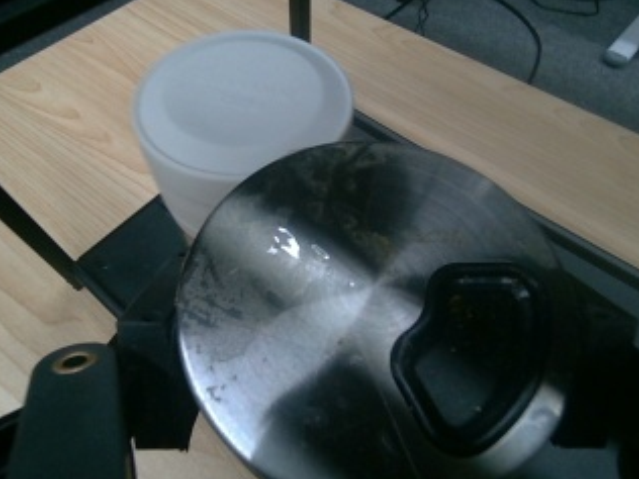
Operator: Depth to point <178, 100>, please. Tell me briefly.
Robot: Approximately 10.6 cm.
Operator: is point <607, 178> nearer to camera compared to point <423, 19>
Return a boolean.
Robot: True
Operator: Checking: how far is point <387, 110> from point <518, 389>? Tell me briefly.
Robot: I get 29.1 cm.
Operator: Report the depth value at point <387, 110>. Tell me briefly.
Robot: Depth: 33.1 cm.
